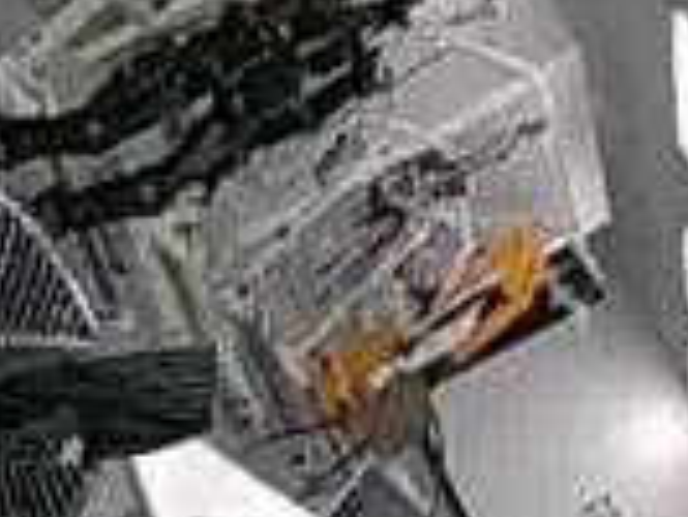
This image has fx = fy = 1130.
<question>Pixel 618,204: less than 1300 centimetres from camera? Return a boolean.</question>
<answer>true</answer>
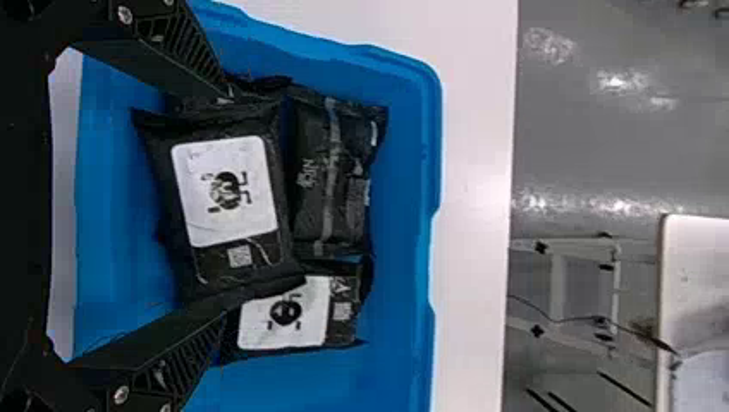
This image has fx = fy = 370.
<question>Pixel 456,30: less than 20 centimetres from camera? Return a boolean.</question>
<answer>false</answer>
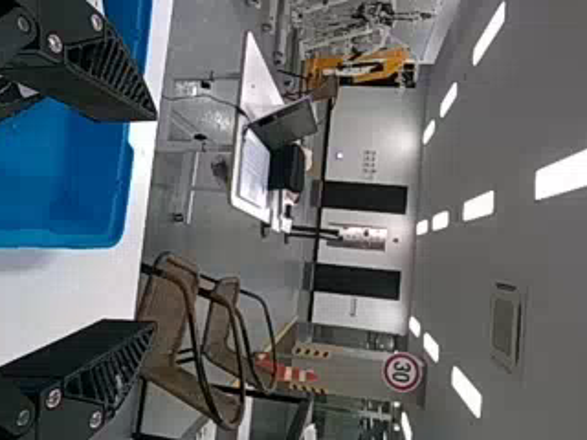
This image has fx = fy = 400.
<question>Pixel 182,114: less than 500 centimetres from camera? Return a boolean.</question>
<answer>true</answer>
